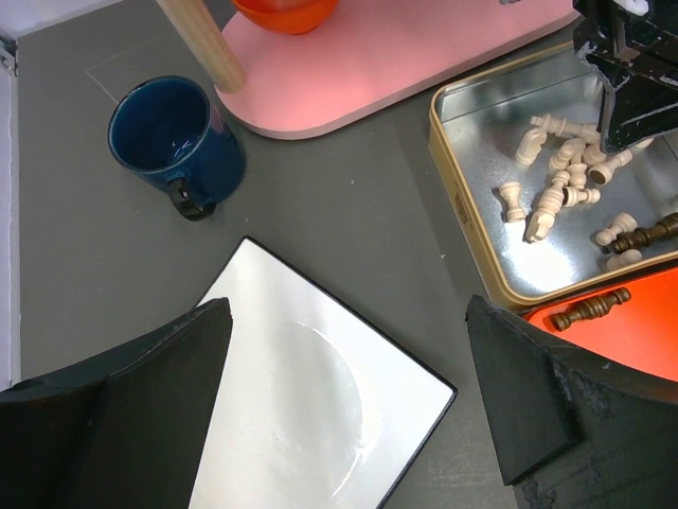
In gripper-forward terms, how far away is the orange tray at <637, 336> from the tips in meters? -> Approx. 0.070 m.
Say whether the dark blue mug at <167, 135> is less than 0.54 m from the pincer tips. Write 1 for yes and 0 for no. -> 1
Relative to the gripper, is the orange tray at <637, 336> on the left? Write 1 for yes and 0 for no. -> 0
